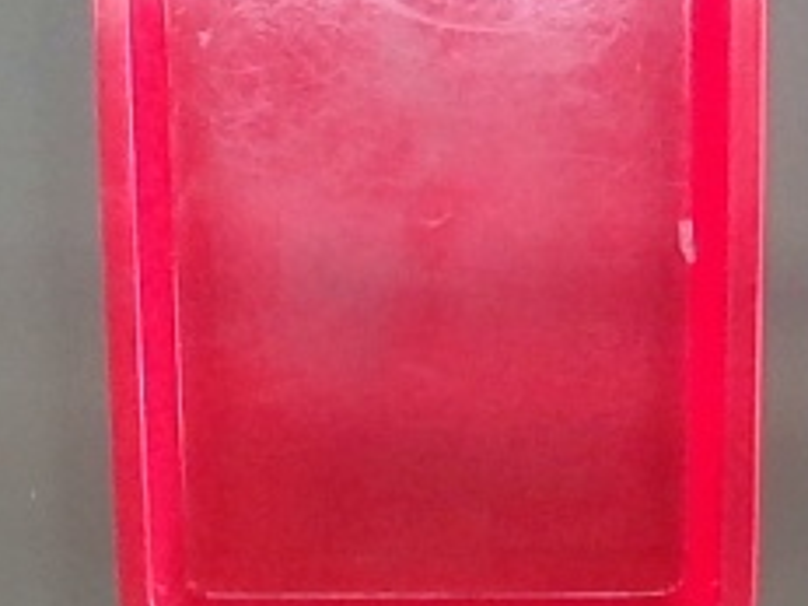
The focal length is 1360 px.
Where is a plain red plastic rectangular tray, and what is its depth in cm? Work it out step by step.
Location: (141, 295)
Edge pixels: (103, 271), (764, 271)
Size in pixels = 764 - 103 = 661 px
Real size ≈ 26.9 cm
Depth = focal length × real size / size in pixels = 1360 × 26.9 / 661 = 55.3 cm
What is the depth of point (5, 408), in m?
0.588
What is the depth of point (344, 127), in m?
0.570
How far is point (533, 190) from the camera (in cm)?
57.2
